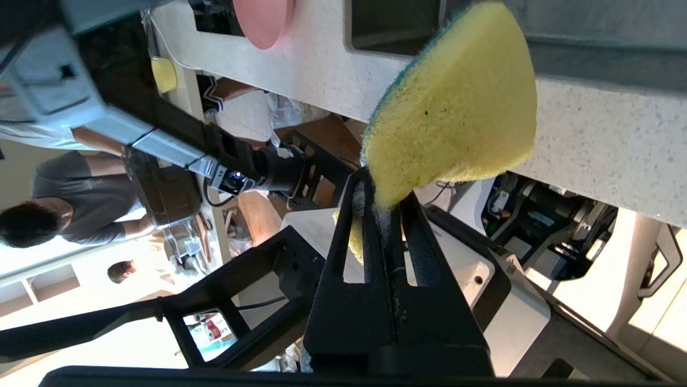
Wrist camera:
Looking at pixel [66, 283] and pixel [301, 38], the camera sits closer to pixel [301, 38].
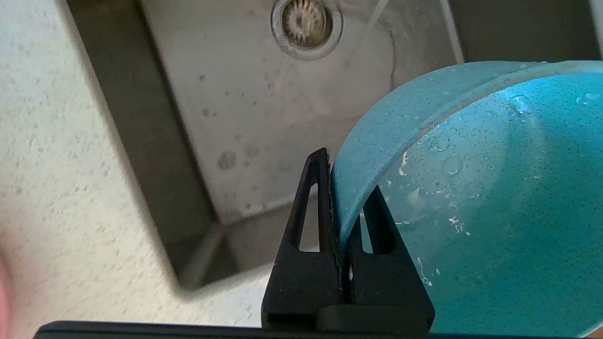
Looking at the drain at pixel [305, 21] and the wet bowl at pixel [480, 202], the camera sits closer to the wet bowl.
